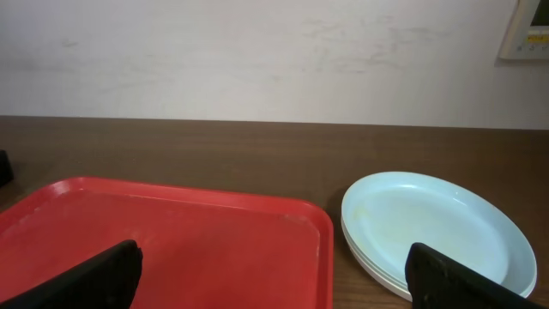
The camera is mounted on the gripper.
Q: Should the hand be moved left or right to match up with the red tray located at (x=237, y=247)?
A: left
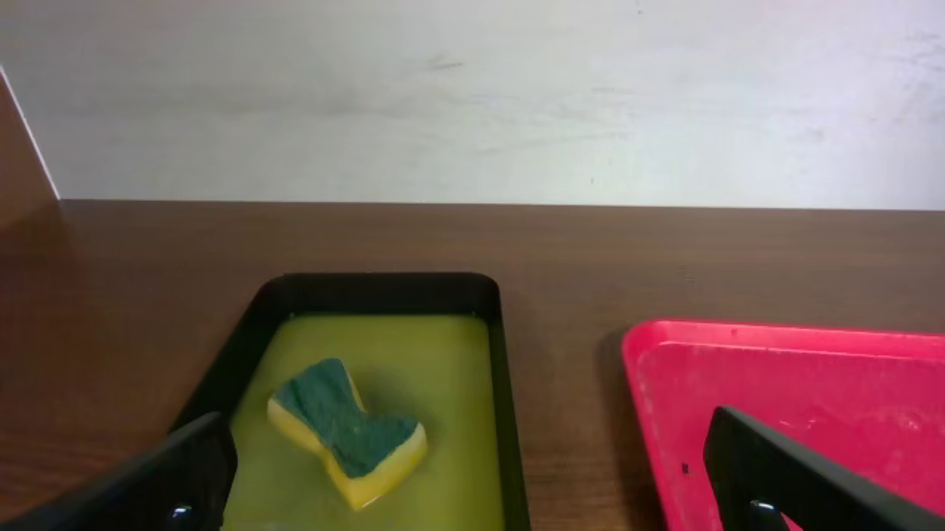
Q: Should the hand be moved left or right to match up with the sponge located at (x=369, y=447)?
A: left
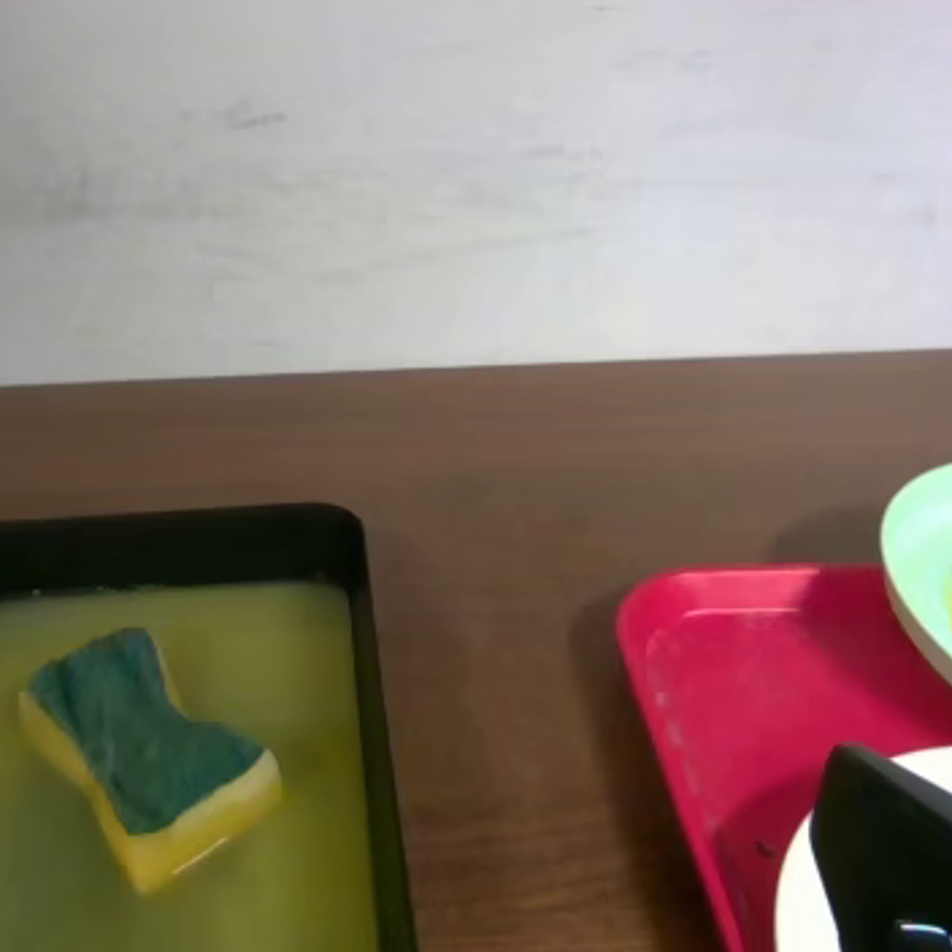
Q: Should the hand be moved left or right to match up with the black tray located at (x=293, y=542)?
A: left
